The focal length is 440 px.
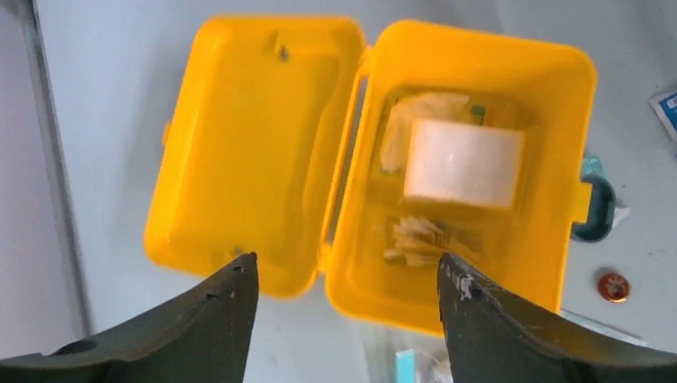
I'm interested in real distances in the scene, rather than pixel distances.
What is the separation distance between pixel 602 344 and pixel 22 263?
514 mm

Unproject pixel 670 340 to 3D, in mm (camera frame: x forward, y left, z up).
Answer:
(381, -299, -134)

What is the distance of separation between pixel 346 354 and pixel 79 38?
44.2cm

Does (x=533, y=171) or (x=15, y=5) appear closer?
(x=533, y=171)

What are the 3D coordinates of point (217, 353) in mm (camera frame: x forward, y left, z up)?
(104, 29, -39)

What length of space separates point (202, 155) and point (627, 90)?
40.1cm

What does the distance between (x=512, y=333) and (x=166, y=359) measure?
6.2 centimetres

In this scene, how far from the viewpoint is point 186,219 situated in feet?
1.222

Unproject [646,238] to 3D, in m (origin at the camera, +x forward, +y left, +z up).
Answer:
(0.396, -0.285, -0.044)

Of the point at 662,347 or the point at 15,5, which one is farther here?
the point at 15,5

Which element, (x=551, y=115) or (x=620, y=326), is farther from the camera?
(x=620, y=326)

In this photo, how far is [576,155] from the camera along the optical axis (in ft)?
0.963

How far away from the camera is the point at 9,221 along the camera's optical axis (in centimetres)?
44.1

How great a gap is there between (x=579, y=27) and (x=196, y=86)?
370 mm

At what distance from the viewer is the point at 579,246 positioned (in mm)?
401

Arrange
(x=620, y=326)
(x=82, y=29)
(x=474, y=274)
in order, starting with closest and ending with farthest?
(x=474, y=274) < (x=620, y=326) < (x=82, y=29)

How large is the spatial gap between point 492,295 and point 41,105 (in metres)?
0.549

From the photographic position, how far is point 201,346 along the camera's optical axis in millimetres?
93

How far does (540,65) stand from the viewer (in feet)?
1.087

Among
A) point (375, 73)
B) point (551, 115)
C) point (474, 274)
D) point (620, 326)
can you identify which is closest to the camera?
point (474, 274)

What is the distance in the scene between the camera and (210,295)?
0.343ft

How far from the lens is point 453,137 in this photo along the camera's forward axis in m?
0.380

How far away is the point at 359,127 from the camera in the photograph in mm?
311
